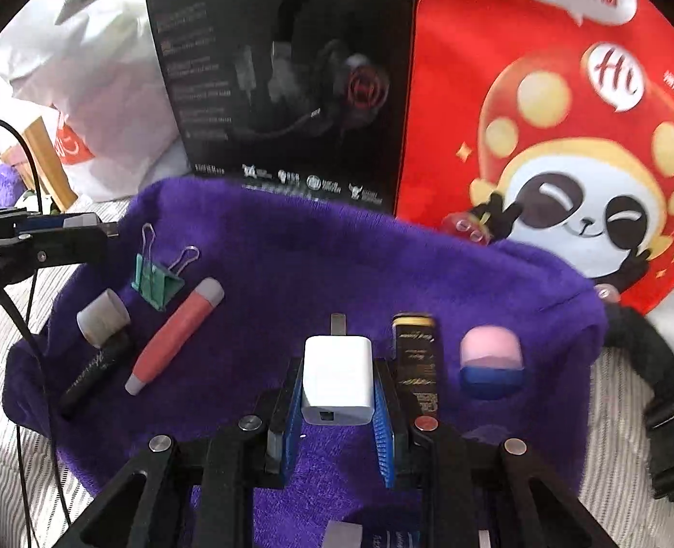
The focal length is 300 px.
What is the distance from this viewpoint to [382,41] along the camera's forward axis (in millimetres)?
123

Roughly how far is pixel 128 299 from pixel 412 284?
0.650 ft

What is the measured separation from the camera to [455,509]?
0.04 meters

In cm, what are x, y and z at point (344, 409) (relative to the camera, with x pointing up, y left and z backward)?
(-4.7, -0.3, -9.5)

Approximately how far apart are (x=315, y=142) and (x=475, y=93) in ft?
0.38

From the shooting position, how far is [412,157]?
159 millimetres

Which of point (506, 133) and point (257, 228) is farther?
point (257, 228)

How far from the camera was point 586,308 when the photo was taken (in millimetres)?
119

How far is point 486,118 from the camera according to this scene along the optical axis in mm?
119

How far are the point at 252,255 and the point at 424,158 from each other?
4.91 inches

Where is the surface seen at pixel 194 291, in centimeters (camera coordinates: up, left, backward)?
(-1.0, 8.8, -16.8)

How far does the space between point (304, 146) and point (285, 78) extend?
5.4cm

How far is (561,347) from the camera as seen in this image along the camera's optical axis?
0.12 metres

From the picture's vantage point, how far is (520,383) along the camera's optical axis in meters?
0.12

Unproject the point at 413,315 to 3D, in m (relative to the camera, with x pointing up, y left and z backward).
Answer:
(-0.022, -0.041, -0.153)

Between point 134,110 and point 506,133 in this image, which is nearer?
point 506,133

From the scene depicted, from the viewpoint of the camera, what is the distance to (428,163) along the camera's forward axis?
155 mm

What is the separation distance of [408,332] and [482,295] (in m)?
0.05

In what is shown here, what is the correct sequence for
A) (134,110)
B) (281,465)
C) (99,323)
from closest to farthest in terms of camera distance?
1. (281,465)
2. (99,323)
3. (134,110)

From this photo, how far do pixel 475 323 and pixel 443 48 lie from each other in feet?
0.48

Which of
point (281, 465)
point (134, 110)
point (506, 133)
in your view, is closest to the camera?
point (281, 465)

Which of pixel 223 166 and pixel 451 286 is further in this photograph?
pixel 223 166

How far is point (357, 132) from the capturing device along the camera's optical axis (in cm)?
17.6
